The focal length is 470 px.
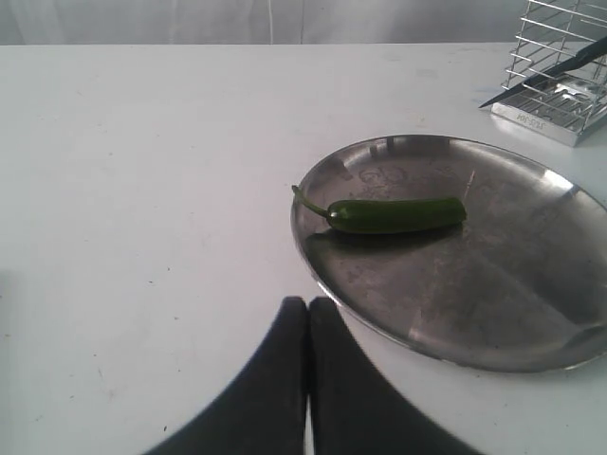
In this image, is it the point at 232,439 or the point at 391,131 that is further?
the point at 391,131

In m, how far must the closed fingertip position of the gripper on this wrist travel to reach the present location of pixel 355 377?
0.04

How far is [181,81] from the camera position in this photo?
0.59m

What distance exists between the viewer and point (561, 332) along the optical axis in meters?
0.30

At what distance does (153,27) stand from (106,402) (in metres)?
0.58

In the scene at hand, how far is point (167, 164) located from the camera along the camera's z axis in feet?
1.42

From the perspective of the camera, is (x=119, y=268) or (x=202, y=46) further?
(x=202, y=46)

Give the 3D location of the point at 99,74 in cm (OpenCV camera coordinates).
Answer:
(-25.4, -16.6, 59.1)

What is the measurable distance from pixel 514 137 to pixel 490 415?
1.101 ft

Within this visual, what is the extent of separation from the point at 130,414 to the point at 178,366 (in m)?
0.03

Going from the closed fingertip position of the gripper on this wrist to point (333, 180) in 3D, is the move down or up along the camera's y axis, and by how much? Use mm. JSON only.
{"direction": "up", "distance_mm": 55}

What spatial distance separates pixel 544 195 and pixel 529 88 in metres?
0.23

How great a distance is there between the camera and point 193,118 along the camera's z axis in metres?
0.51

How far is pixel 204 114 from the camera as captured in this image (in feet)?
1.69

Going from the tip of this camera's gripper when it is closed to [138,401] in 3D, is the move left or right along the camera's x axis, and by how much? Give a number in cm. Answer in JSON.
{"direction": "left", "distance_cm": 9.0}

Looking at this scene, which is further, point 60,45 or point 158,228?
point 60,45

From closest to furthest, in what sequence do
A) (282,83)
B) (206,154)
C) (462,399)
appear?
(462,399), (206,154), (282,83)

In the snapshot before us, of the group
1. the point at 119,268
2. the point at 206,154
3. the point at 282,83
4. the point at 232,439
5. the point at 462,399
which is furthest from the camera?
the point at 282,83

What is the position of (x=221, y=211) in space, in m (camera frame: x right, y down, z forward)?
(-0.066, 0.004, 0.381)

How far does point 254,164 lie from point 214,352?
0.20 metres

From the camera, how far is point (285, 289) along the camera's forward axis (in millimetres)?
317

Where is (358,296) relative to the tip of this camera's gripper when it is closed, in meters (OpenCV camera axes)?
(0.037, 0.029, 0.197)

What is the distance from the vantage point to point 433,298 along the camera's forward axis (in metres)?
0.32

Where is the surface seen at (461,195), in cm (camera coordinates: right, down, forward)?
(13.9, -1.0, 41.0)

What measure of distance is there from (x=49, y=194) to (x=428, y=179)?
326 millimetres

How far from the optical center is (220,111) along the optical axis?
0.52 meters

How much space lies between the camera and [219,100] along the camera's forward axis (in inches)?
21.55
